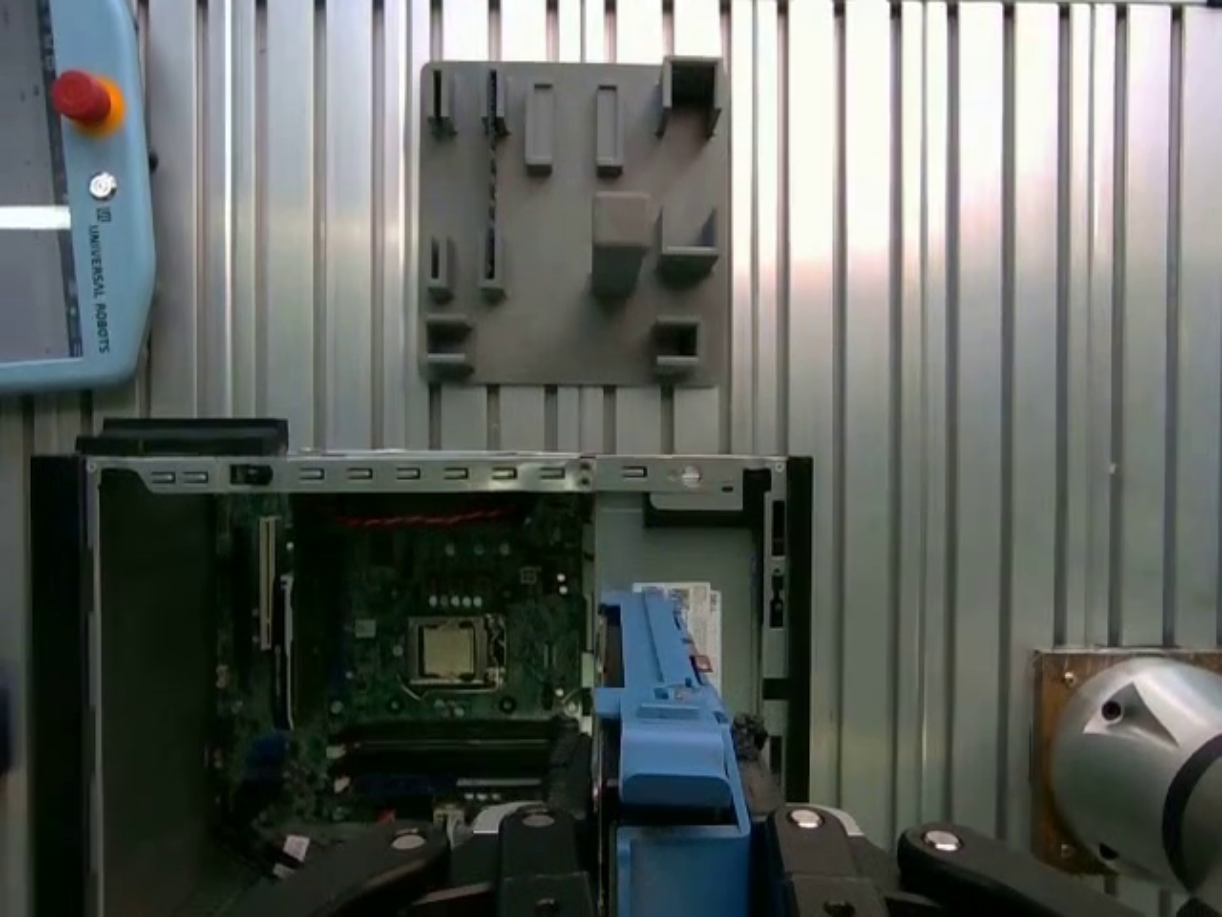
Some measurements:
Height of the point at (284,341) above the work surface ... 0 mm
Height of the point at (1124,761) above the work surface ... 62 mm
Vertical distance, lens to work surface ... 517 mm
